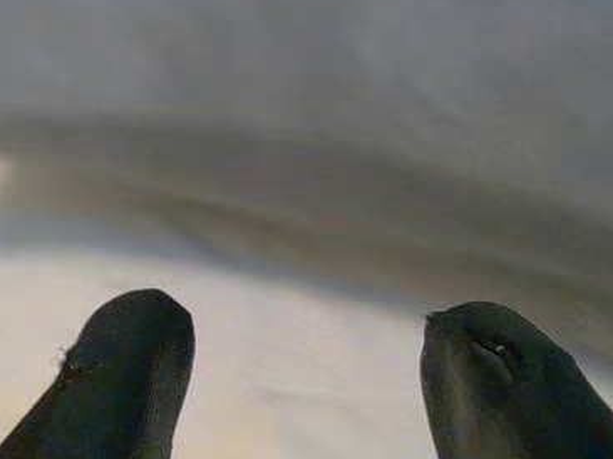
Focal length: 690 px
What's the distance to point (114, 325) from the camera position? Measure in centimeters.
The camera is 8.3 cm from point (114, 325).
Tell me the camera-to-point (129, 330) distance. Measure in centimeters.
That's 8.2 cm.
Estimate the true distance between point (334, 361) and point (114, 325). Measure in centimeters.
About 17.9 cm apart.
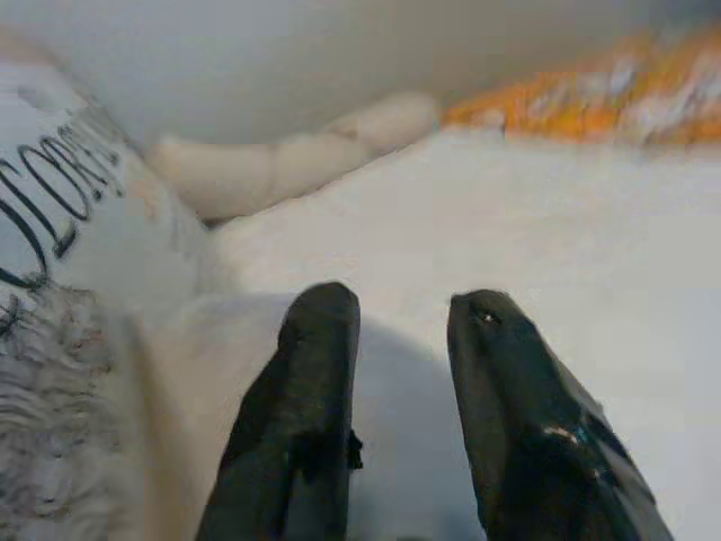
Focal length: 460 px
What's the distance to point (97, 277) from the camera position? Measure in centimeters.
The camera is 26.6 cm from point (97, 277).
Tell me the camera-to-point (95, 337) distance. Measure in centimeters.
That's 22.0 cm.
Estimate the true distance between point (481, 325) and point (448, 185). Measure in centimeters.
About 83.9 cm apart.
